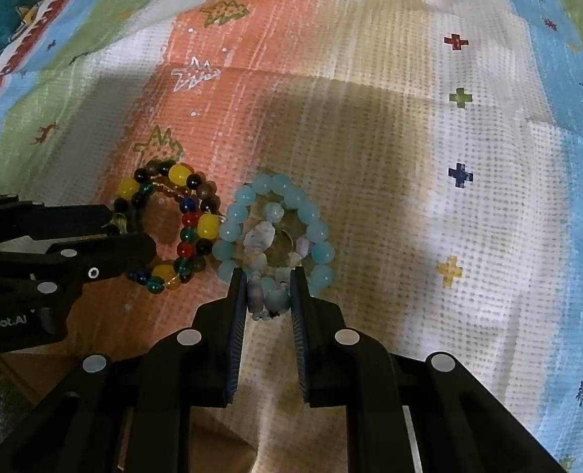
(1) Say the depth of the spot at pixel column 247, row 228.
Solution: 16.6 cm
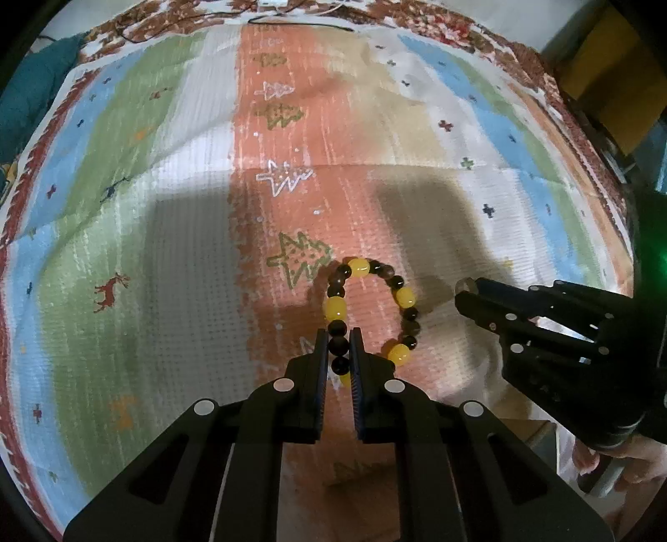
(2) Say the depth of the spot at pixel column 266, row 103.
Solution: 20.6 cm
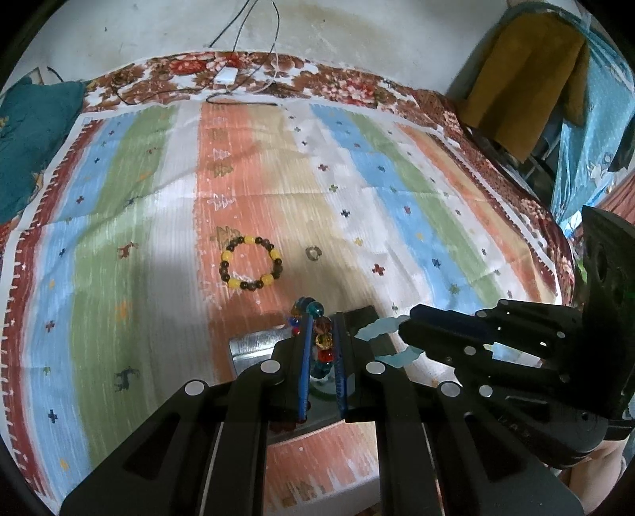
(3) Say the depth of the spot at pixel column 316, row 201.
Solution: 39.0 cm
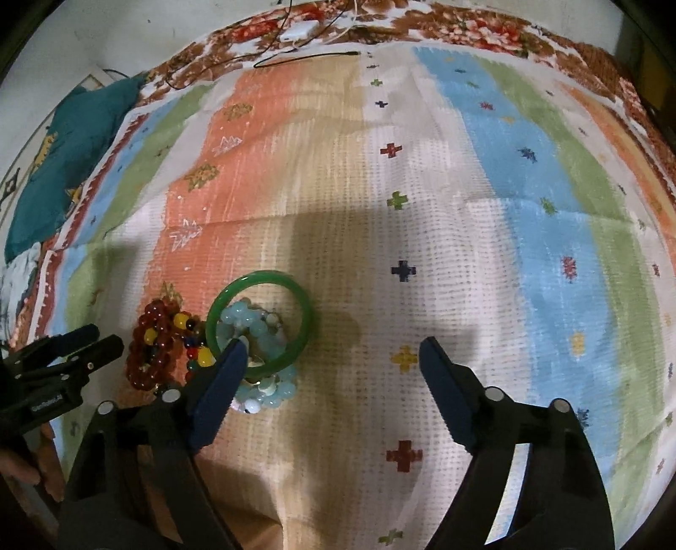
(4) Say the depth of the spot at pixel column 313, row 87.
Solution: 29.2 cm
